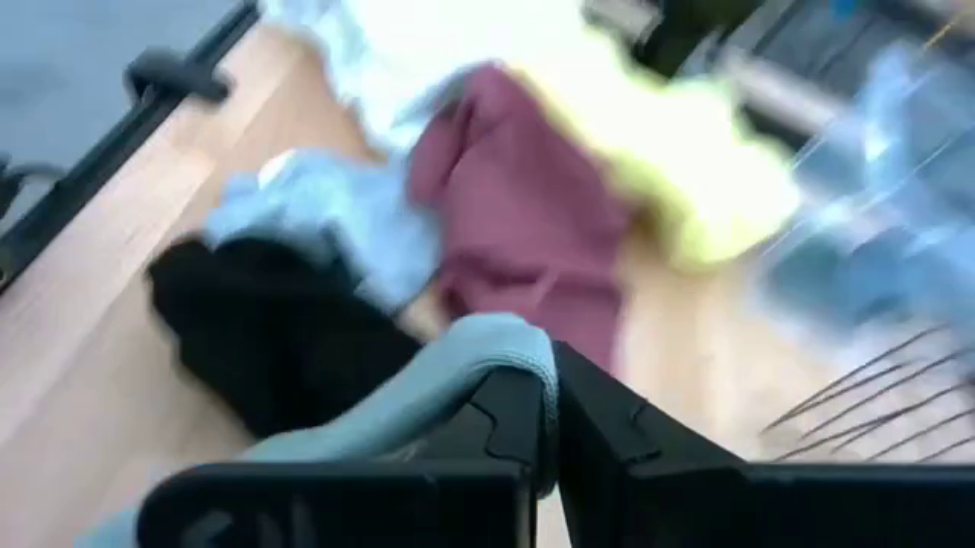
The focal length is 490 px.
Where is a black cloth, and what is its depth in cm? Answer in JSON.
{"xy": [290, 344], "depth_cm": 21.5}
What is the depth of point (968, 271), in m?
0.299
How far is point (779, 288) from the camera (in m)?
0.450
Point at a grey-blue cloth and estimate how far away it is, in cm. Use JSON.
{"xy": [323, 203], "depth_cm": 27.7}
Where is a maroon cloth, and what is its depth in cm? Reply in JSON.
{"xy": [533, 218], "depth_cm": 35.0}
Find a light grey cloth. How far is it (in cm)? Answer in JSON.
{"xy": [489, 341], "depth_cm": 9.3}
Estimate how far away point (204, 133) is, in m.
0.329
